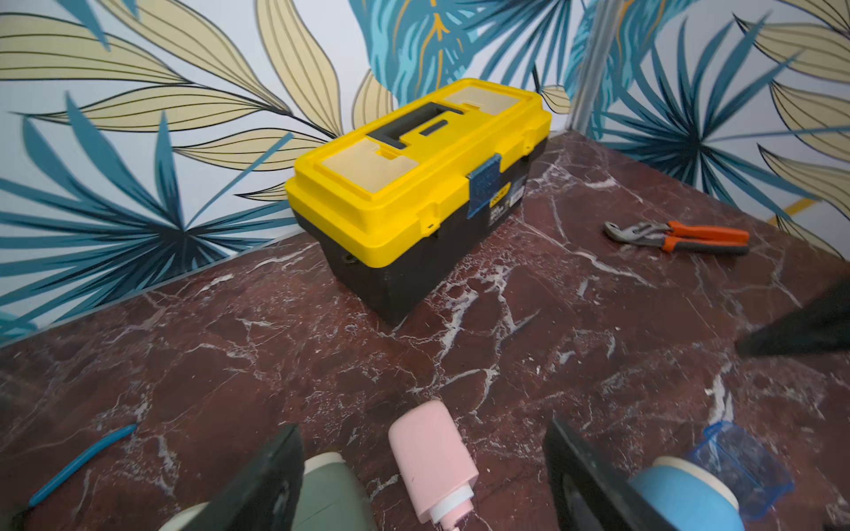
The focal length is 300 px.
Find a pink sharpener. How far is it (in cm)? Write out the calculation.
Position in the image: (432, 463)
Endpoints: (404, 481), (469, 454)
Apparent size = √((469 − 404)² + (481 − 454)²) = 70 px
True size ≈ 5.3 cm
Depth = focal length × true size ÷ apparent size = 300 × 5.3 ÷ 70 = 22.7 cm
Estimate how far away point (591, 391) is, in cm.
33.3
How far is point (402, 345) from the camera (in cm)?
38.1
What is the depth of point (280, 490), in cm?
8.0
